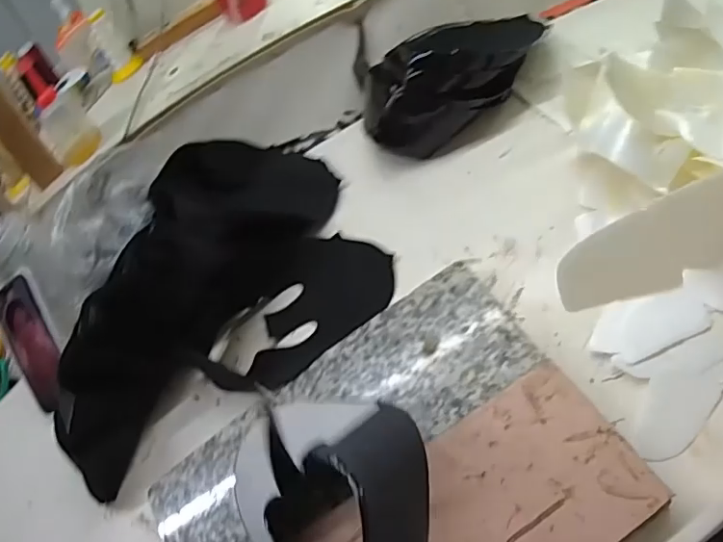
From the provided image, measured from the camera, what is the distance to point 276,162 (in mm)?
696

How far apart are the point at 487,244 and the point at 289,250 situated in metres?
0.213

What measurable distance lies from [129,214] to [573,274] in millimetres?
574

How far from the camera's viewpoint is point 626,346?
17.69 inches

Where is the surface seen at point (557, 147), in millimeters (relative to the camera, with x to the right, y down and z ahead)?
(205, -134, 603)

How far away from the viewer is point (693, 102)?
19.54 inches

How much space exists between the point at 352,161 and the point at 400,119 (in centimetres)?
8.1

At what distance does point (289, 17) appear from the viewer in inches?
30.59

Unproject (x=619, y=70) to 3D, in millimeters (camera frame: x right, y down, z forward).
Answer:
(224, -189, 487)

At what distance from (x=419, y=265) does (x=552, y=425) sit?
21.6 cm

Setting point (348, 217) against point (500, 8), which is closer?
point (348, 217)

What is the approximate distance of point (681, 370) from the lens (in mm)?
418

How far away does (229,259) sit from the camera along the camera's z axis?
0.621m

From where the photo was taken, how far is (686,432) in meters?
0.394

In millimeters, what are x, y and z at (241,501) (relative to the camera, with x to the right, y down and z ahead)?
(-115, 190, 483)

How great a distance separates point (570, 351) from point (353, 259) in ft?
0.791

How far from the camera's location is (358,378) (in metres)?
0.504

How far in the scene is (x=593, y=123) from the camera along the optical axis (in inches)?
22.11

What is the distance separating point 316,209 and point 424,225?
0.417ft
